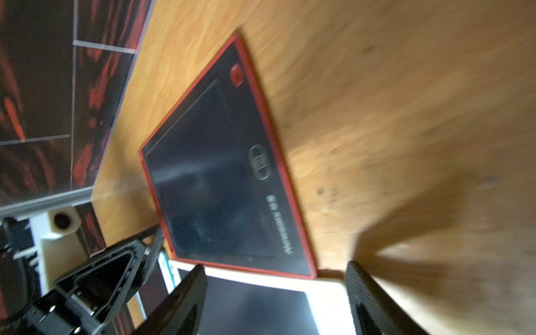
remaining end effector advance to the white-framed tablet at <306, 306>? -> I'd say 0.008 m.
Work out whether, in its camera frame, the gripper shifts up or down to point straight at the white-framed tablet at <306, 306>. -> Down.
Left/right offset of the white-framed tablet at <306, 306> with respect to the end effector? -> Just about 0.024 m right.
